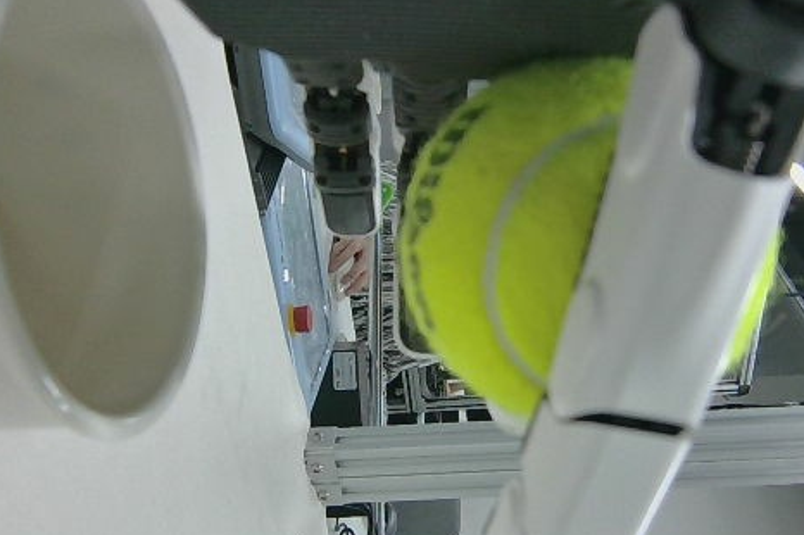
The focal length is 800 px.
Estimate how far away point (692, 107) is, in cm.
7.6
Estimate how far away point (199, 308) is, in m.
0.196
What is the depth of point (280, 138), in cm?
61.8
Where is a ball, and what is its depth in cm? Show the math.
Location: (502, 201)
Endpoints: (454, 372), (542, 63)
Apparent size = √((542 - 454)² + (372 - 63)²) = 321 px
Real size ≈ 4.4 cm
Depth = focal length × real size / apparent size = 800 × 4.4 / 321 = 11.0 cm
